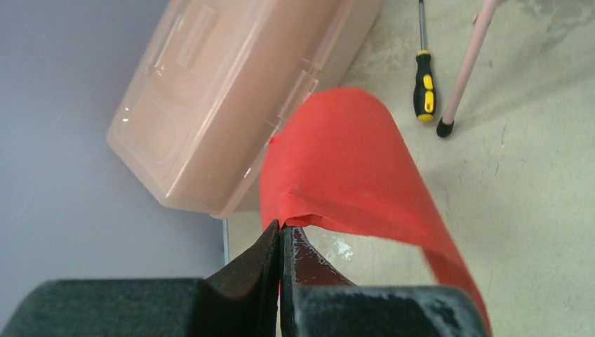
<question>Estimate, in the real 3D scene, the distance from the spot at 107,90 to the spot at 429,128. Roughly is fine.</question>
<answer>498 mm</answer>
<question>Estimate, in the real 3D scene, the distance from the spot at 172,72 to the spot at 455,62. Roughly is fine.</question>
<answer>388 mm</answer>
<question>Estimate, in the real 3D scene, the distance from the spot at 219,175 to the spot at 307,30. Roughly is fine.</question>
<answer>220 mm</answer>
